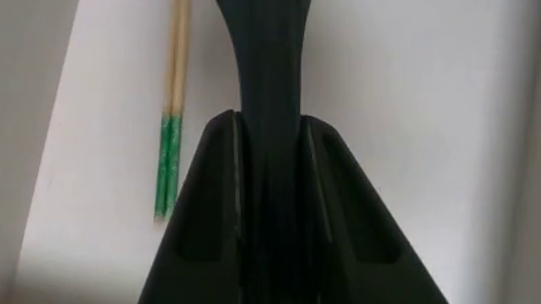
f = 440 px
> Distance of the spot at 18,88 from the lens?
25.4 cm
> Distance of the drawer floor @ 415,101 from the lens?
30.2 cm
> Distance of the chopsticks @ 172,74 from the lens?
30.0 cm
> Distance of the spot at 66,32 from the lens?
29.4 cm
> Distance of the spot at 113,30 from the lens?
30.1 cm
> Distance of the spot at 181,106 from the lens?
29.8 cm
